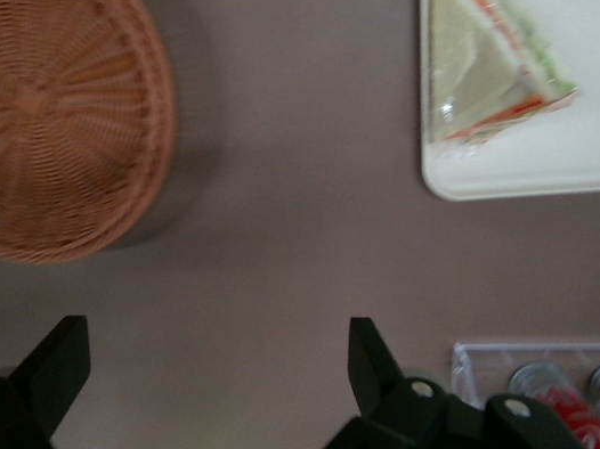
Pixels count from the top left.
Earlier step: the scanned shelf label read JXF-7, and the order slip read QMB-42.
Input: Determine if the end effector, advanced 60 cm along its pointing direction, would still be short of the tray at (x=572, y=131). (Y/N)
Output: N
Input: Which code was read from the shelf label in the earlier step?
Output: The shelf label read JXF-7.
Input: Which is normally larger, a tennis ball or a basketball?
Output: A basketball is normally larger than a tennis ball.
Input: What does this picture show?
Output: A robot gripper is above a plain surface with a round woven basket, a wrapped sandwich on a white tray, and a clear container holding a red item.
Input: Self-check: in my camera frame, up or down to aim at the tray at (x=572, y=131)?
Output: up
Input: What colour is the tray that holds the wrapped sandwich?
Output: White
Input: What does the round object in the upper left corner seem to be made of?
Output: Woven wicker or rattan
